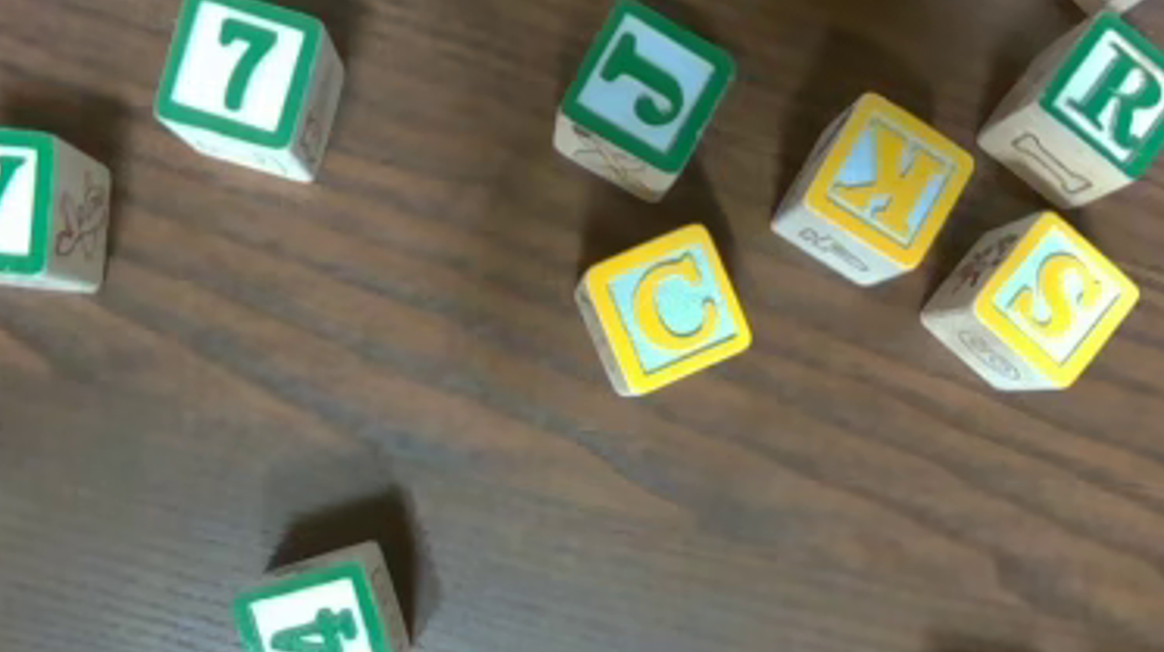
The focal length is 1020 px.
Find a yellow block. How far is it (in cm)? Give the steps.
Location: (656, 297)
Edges: (597, 339), (729, 282)
Apparent size = √((729 - 597)² + (339 - 282)²) = 144 px
Real size ≈ 3.2 cm
Depth = focal length · real size / apparent size = 1020 · 3.2 / 144 = 22.7 cm
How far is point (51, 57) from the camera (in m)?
0.24
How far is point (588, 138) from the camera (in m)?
0.23
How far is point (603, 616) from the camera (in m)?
0.25
